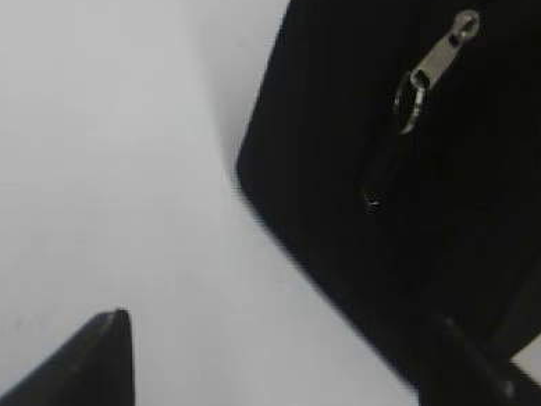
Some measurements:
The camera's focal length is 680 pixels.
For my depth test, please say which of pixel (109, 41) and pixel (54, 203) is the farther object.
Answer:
pixel (109, 41)
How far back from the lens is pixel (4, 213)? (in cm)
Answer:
29.4
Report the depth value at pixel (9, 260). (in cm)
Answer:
28.3
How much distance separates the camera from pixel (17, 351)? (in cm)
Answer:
26.4
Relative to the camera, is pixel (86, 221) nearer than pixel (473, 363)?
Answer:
No
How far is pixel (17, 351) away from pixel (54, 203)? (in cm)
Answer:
6.5
